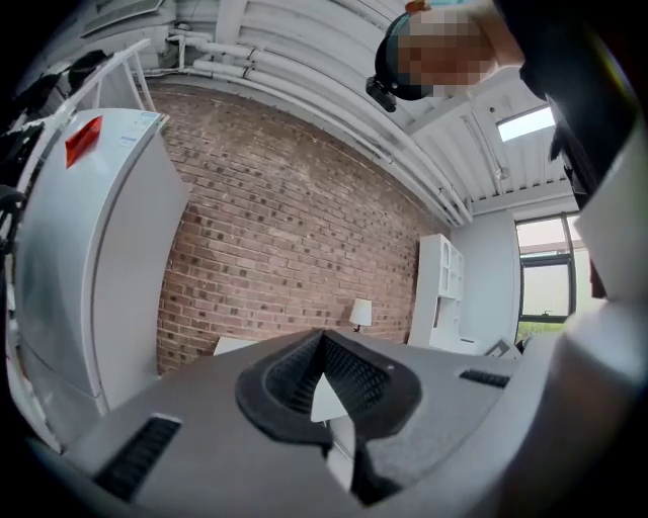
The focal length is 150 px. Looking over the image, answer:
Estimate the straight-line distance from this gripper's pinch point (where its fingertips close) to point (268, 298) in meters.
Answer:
0.893

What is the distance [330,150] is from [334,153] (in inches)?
1.83

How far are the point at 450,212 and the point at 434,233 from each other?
478 millimetres

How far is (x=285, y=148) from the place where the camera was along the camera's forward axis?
1018 mm

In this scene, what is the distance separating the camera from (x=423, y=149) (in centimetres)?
146.2

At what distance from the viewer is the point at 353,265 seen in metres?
1.235

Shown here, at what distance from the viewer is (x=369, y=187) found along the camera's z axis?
1.408 meters

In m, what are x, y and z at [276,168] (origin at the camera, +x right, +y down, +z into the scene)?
(-0.344, -0.637, 0.981)

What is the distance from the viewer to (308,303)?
40.29 inches

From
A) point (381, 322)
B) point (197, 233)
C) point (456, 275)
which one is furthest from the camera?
point (456, 275)

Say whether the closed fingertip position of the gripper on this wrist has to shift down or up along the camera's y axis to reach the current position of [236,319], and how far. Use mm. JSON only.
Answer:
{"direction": "down", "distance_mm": 320}

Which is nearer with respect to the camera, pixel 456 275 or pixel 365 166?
pixel 365 166

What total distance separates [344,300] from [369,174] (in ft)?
4.148

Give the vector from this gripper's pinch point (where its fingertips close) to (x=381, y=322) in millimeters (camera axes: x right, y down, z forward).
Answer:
(533, 578, 1240)

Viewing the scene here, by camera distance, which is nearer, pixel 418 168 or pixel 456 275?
pixel 418 168

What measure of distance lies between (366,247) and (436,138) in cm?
159.8

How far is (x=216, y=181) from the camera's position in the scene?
2.576 ft

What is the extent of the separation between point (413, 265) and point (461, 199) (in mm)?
1863

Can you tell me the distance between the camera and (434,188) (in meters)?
1.589

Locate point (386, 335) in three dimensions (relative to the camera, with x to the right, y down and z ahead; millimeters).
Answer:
(618, 794, 1375)

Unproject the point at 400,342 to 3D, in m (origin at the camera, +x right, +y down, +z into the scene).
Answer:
(0.850, 0.968, 1.482)

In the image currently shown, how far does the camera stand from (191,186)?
71.1 cm

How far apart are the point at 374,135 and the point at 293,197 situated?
979mm

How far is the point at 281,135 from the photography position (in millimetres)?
1012

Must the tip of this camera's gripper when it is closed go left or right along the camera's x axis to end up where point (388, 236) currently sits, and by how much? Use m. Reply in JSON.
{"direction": "right", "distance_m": 0.637}

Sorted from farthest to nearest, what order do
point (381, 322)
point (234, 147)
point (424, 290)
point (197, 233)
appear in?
point (424, 290), point (381, 322), point (234, 147), point (197, 233)
